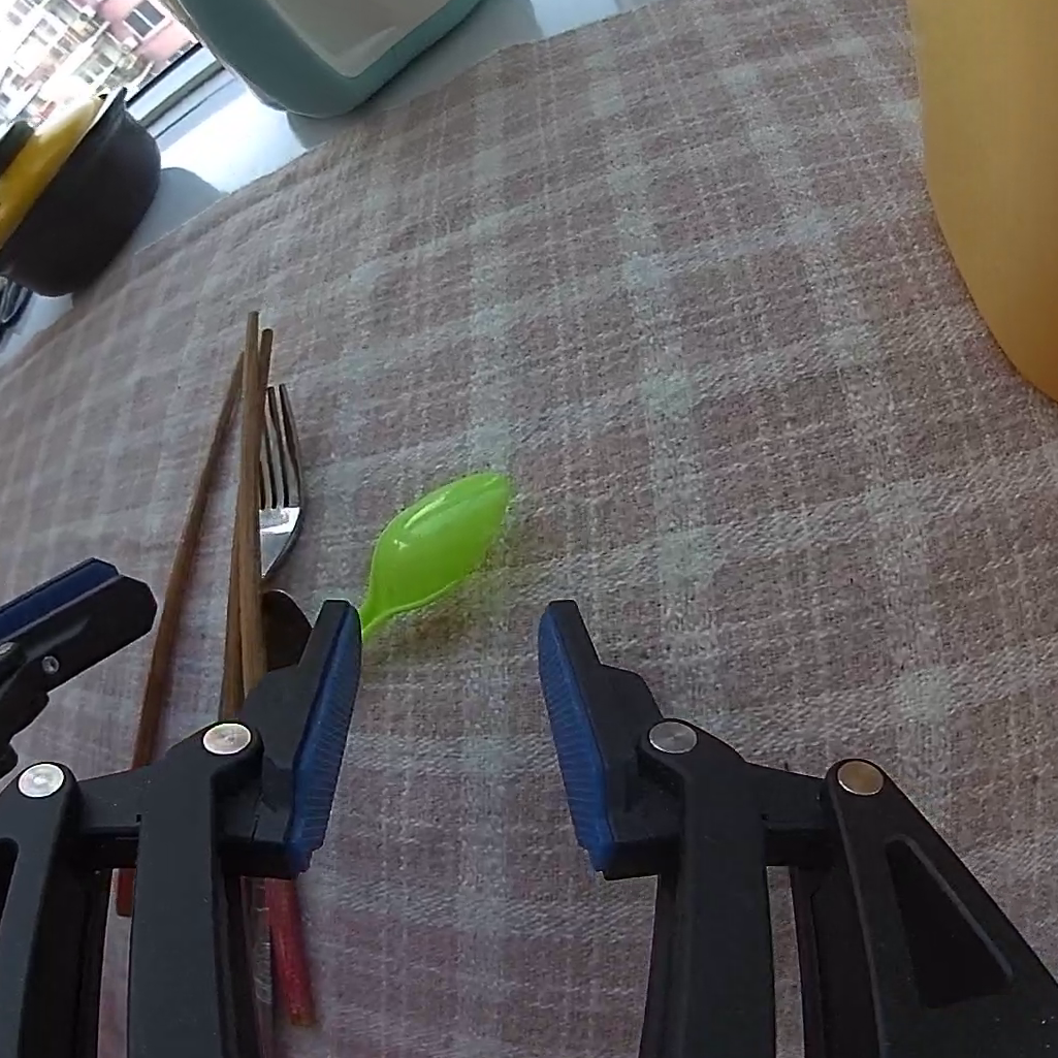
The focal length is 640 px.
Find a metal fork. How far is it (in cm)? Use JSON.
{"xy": [282, 459], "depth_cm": 19.3}
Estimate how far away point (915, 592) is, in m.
0.099
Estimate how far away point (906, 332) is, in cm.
11.8
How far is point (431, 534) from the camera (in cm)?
14.3
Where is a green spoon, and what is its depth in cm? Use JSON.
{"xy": [437, 543], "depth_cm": 14.2}
